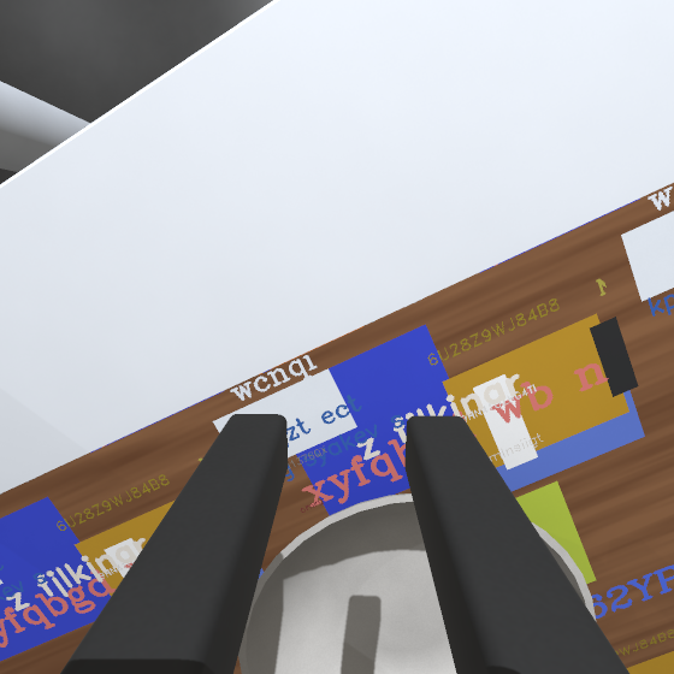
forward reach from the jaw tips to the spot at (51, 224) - 0.073 m
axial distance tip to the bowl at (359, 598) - 0.074 m
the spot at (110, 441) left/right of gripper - left
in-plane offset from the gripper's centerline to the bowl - 0.006 m right, then 0.114 m down
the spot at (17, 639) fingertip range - 0.222 m
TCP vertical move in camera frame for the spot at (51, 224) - up
